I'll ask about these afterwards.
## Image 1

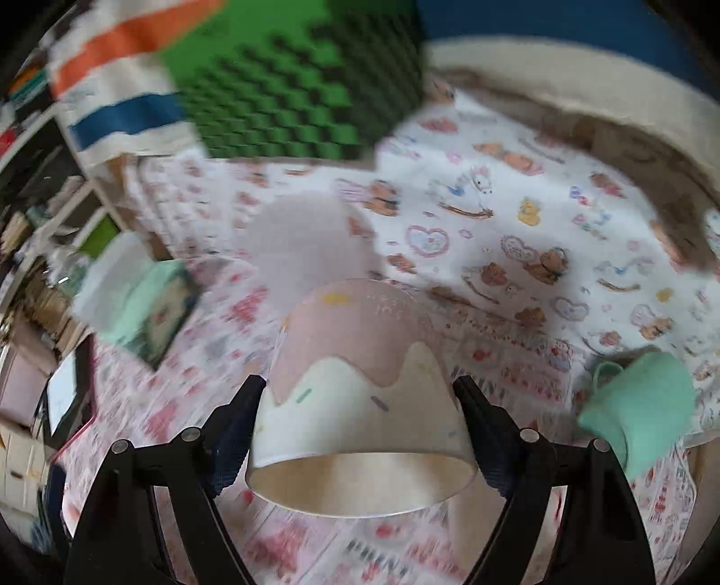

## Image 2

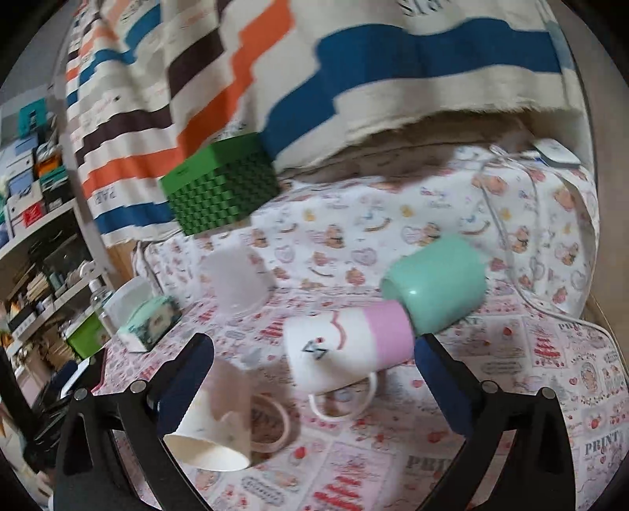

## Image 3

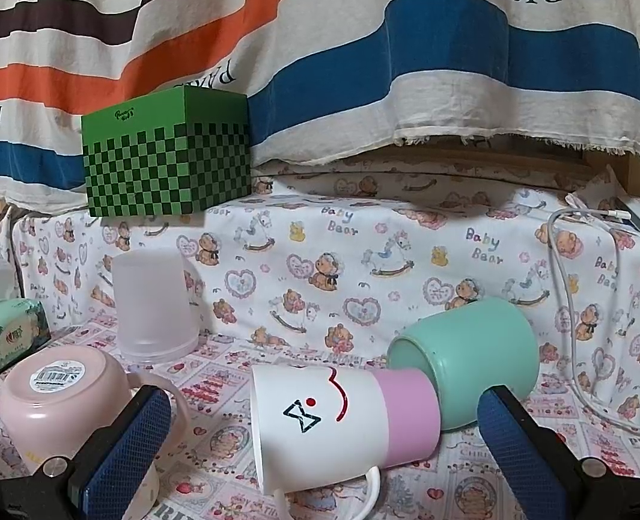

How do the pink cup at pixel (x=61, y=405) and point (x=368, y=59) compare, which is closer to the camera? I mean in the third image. the pink cup at pixel (x=61, y=405)
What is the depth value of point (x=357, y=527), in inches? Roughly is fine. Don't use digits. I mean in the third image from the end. six inches
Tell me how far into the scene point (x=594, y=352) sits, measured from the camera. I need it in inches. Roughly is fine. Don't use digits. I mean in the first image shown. eight inches
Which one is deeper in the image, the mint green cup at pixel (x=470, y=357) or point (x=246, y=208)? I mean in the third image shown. point (x=246, y=208)
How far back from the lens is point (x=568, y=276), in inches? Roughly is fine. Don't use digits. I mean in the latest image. eleven inches
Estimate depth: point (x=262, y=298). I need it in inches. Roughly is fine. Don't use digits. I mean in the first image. eleven inches
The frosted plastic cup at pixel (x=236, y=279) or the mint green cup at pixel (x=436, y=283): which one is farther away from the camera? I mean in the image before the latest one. the frosted plastic cup
